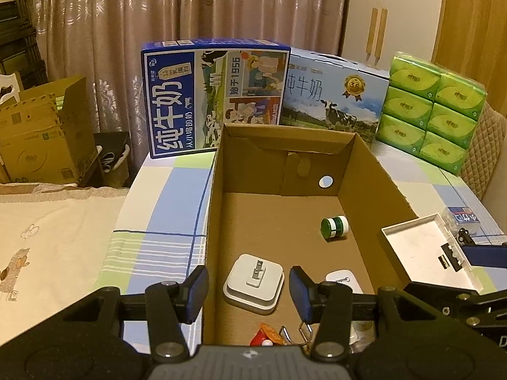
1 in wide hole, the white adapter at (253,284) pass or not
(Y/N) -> N
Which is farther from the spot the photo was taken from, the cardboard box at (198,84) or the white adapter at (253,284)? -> The cardboard box sits farther back.
